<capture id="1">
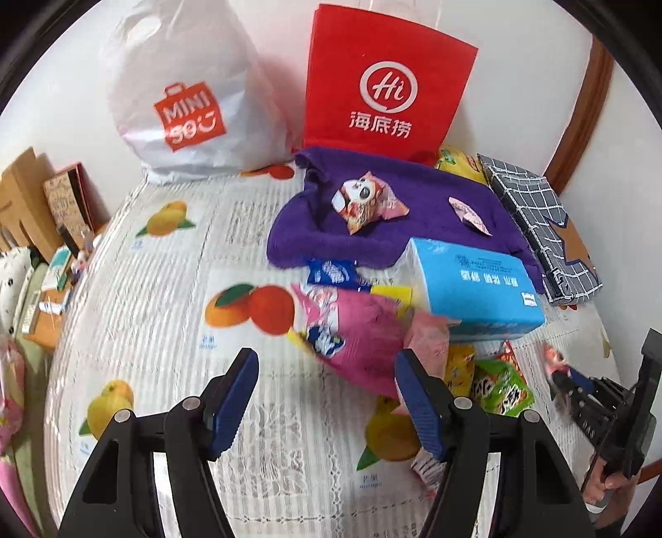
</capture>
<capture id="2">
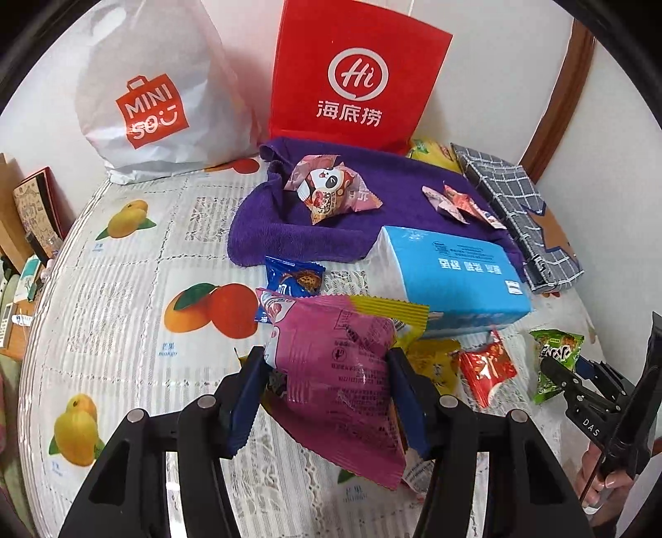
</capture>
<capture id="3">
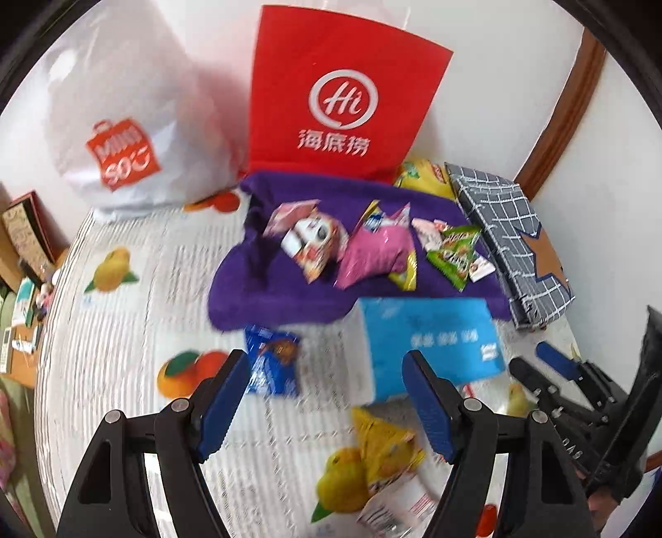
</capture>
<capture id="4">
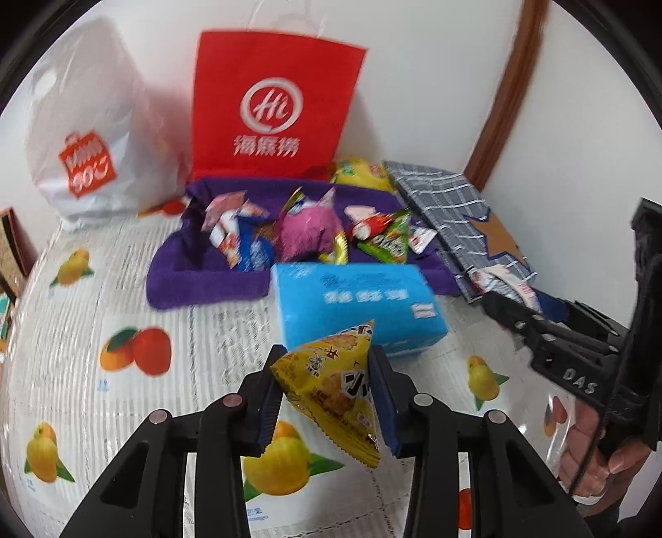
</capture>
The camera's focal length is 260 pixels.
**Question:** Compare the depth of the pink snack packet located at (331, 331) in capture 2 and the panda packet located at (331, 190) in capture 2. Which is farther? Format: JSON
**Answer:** {"estimate": "panda packet"}

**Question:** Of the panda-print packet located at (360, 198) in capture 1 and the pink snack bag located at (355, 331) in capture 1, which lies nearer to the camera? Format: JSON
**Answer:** {"estimate": "pink snack bag"}

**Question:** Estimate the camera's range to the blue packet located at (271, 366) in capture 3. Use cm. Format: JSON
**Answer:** {"estimate_cm": 20.6}

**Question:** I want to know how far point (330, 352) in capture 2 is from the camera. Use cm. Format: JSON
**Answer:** {"estimate_cm": 9.9}

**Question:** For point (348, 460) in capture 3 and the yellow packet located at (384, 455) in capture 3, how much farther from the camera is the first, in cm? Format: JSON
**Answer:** {"estimate_cm": 2.7}

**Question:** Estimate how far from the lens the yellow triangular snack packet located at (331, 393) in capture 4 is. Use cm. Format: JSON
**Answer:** {"estimate_cm": 9.7}

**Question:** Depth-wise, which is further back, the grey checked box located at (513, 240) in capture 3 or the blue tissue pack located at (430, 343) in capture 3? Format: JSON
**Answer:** {"estimate": "grey checked box"}

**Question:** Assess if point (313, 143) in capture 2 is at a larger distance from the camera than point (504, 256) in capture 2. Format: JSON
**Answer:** {"estimate": true}

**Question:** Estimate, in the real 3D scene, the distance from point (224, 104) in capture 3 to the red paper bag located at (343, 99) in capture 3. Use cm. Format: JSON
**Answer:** {"estimate_cm": 20.5}

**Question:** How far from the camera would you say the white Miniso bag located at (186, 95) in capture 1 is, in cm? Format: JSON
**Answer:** {"estimate_cm": 21.2}

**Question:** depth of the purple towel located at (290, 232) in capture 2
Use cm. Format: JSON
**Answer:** {"estimate_cm": 21.3}

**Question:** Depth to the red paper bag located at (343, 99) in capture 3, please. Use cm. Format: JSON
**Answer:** {"estimate_cm": 24.8}

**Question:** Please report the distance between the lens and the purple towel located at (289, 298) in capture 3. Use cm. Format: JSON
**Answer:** {"estimate_cm": 22.2}

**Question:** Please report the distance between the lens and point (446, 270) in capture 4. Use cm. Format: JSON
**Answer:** {"estimate_cm": 31.2}

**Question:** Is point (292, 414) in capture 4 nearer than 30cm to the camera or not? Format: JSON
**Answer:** {"estimate": true}

